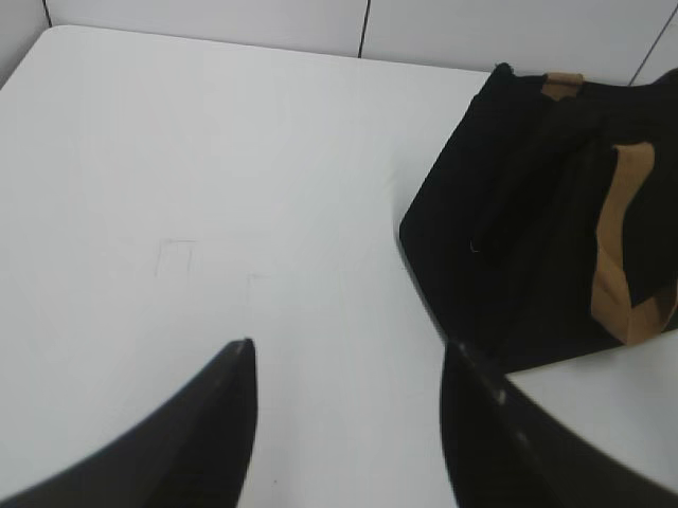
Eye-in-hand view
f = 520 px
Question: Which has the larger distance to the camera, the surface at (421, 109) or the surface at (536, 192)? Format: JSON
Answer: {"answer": "surface at (421, 109)"}

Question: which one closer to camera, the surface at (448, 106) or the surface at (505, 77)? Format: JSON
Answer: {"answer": "surface at (505, 77)"}

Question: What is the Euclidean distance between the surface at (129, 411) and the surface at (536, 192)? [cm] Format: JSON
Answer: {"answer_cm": 30.0}

